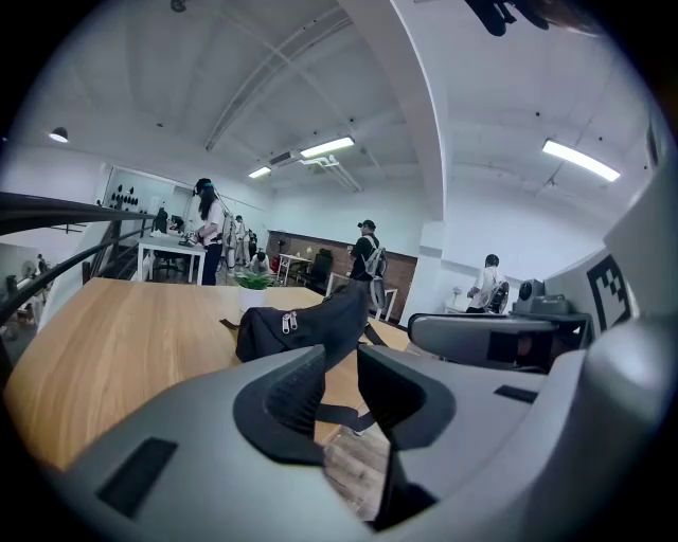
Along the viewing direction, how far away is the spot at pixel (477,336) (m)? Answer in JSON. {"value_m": 0.08}
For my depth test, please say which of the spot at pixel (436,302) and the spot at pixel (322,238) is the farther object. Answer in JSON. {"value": "spot at pixel (322,238)"}
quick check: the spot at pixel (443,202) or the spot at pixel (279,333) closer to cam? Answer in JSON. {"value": "spot at pixel (279,333)"}
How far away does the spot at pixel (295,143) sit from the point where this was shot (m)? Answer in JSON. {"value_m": 3.12}
